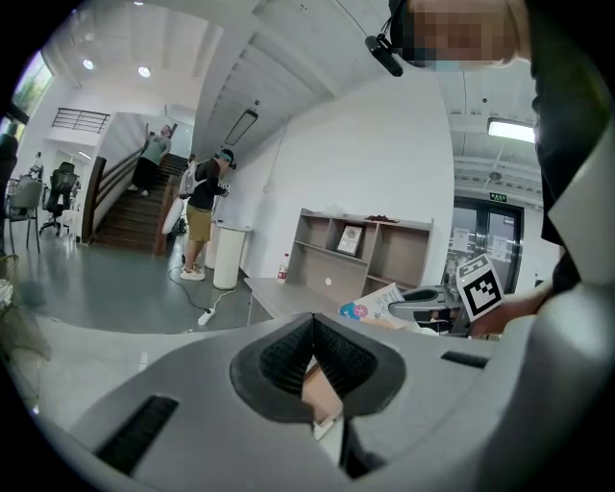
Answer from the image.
Query: So how far away from us is the surface at (213,145) in this picture?
Result: Estimated at 107.9 inches.
Query: From the camera, how far is the surface at (381,314)?
Result: Around 9.6 inches.
Query: Identify whichever of the surface at (387,220) and the surface at (233,150) lies farther from the camera.
Result: It's the surface at (233,150).
